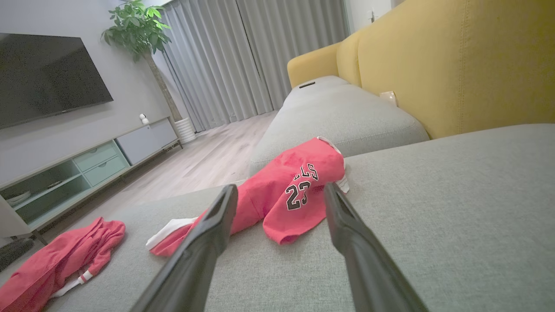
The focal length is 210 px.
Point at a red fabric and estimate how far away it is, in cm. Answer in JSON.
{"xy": [266, 191], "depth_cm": 28.6}
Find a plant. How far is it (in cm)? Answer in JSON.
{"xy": [135, 34], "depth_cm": 274.3}
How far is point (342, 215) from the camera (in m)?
0.083
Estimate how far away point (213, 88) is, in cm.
377.4
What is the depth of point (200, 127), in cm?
413.3
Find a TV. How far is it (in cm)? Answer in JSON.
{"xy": [53, 85], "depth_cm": 188.4}
